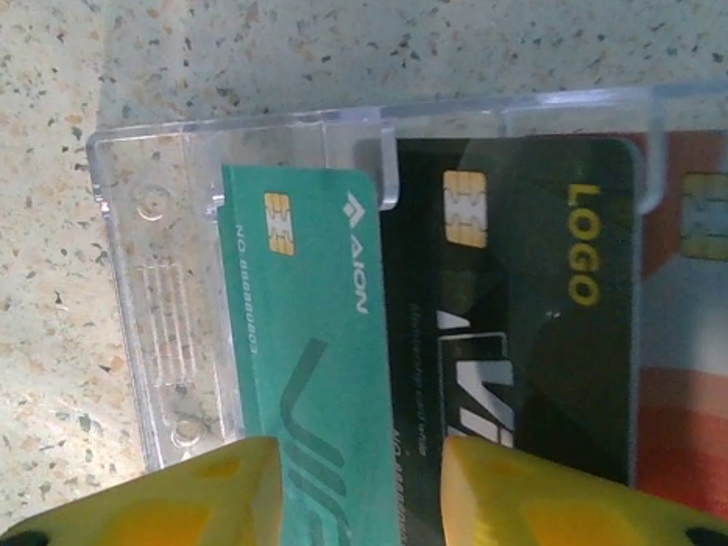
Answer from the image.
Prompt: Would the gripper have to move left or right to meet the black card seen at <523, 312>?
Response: right

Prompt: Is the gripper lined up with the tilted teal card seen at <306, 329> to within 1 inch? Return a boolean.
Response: true

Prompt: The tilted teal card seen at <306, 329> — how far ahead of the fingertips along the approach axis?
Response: around 0.021 meters

